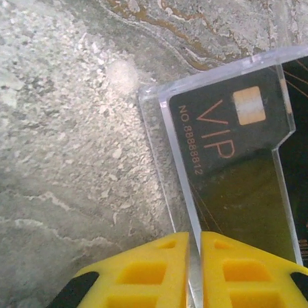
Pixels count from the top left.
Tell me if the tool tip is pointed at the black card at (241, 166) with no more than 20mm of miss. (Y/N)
N.
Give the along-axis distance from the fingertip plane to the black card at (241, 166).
Along the tool axis, the black card at (241, 166) sits beyond the tool tip by 0.012m.
